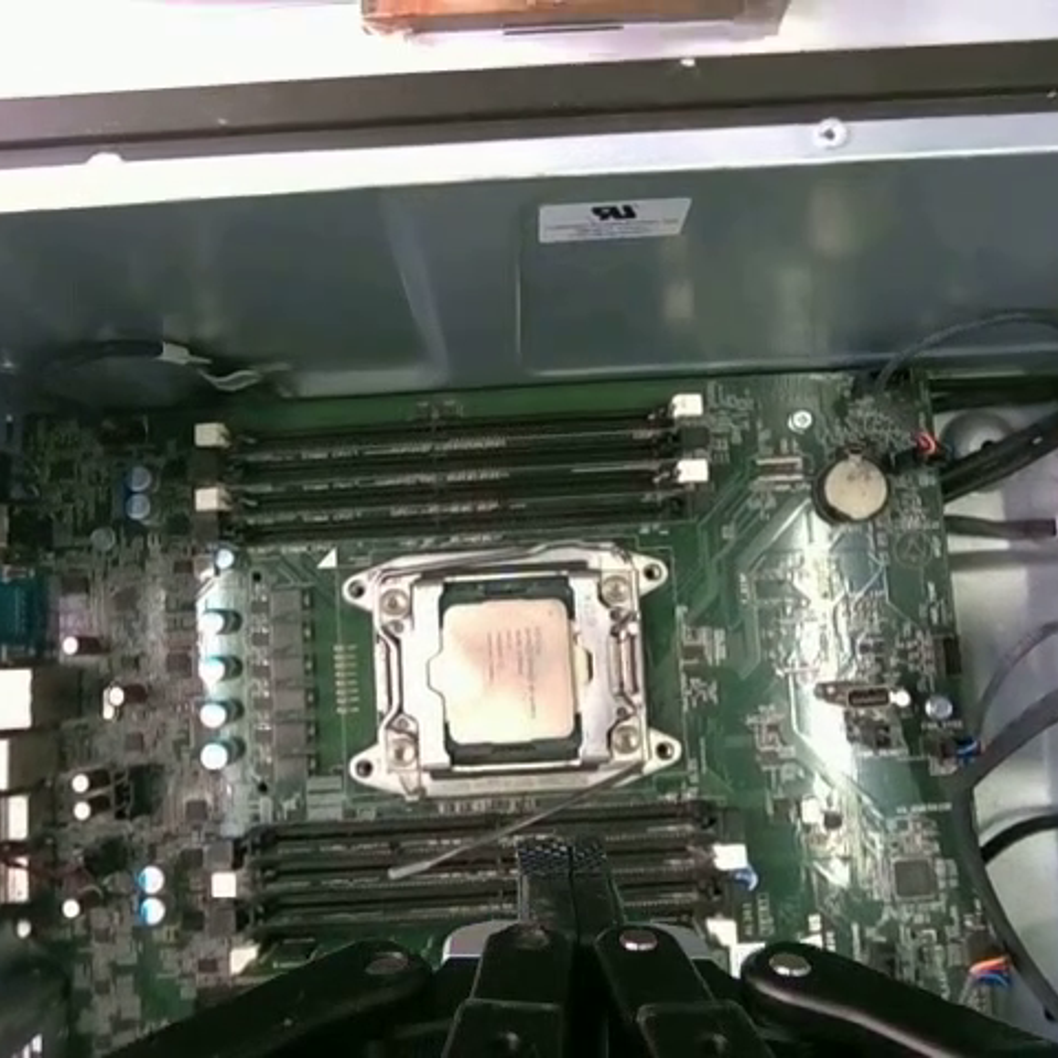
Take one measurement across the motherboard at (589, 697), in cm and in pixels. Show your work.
Actual span ≈ 28.4 cm
Opposite edges: (55, 732), (957, 673)
Apparent span = √((957 − 55)² + (732 − 673)²) = 904 px
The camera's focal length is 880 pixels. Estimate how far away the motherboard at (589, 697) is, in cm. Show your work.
Depth = focal length × actual span ÷ apparent span = 880 × 28.4 ÷ 904 = 27.6 cm
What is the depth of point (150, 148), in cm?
13.7
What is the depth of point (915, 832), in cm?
27.1
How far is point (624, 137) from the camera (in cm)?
13.7
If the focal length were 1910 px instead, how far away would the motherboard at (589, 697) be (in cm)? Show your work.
Depth = focal length × actual span ÷ apparent span = 1910 × 28.4 ÷ 904 = 60.0 cm
